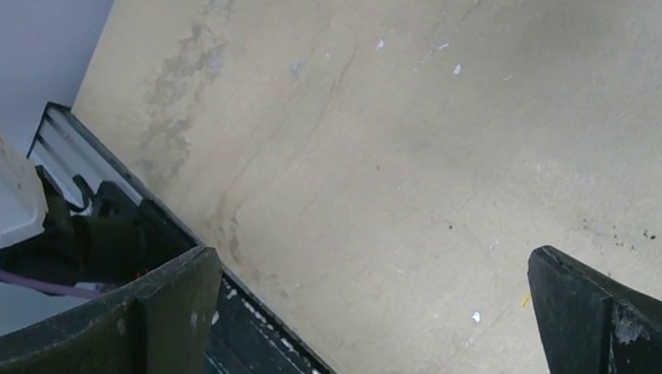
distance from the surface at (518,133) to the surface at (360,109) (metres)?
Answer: Close to 0.127 metres.
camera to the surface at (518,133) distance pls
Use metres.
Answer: Around 0.319 metres.
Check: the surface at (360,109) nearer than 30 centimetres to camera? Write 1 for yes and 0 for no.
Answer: 0
